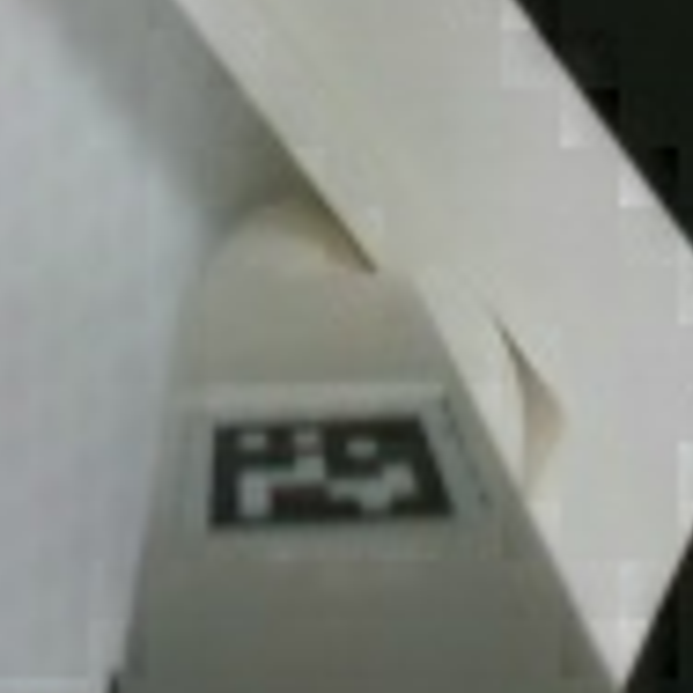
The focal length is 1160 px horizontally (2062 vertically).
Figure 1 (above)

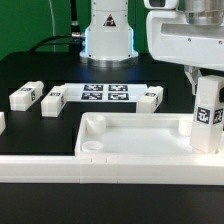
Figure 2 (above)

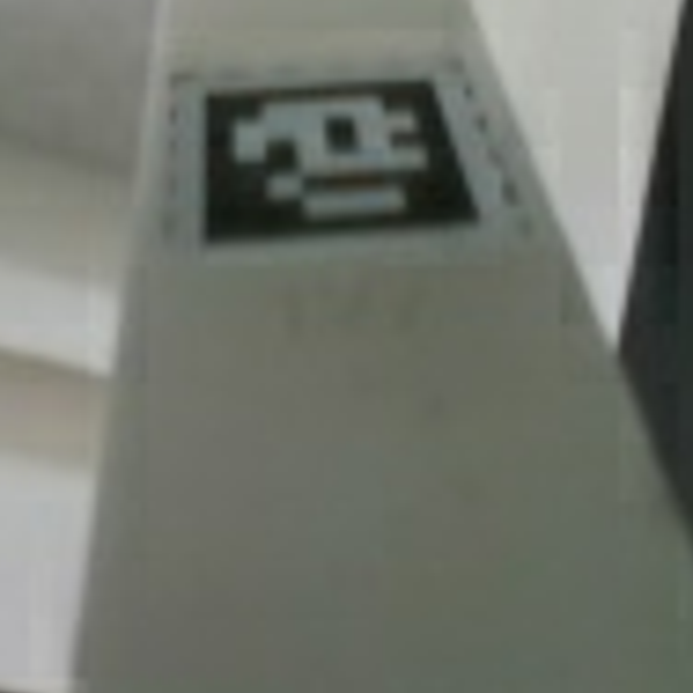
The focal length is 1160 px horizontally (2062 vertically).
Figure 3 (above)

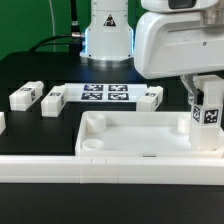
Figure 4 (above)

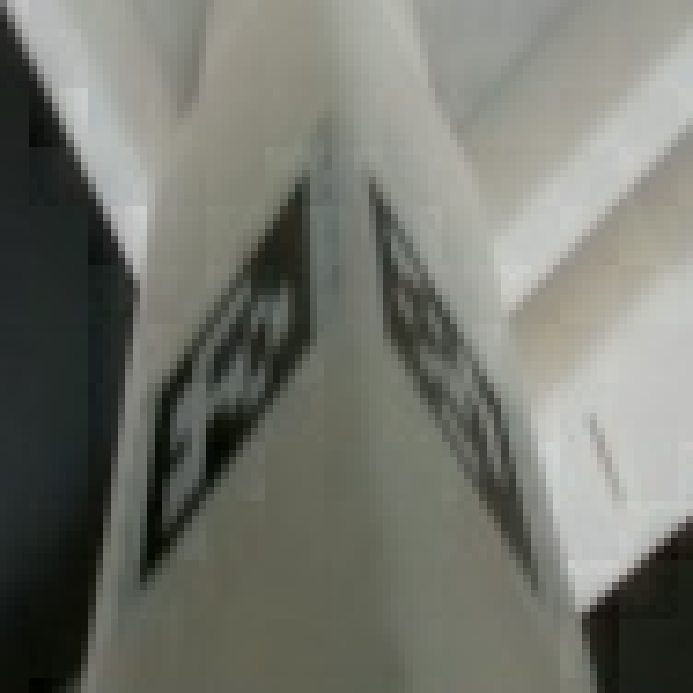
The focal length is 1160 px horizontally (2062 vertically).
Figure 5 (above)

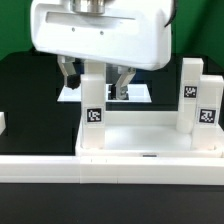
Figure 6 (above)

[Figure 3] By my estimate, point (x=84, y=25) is 166 millimetres from the camera.
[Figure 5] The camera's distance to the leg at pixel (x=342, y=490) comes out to 82 millimetres.
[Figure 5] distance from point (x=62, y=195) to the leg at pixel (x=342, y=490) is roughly 119 millimetres
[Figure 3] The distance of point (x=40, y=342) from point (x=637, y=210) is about 77 millimetres.
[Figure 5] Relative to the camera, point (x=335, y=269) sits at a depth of 100 millimetres.
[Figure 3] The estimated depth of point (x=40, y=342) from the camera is 143 millimetres.
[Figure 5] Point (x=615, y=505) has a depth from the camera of 174 millimetres.
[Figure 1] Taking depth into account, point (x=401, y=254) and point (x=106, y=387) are 52 millimetres apart.
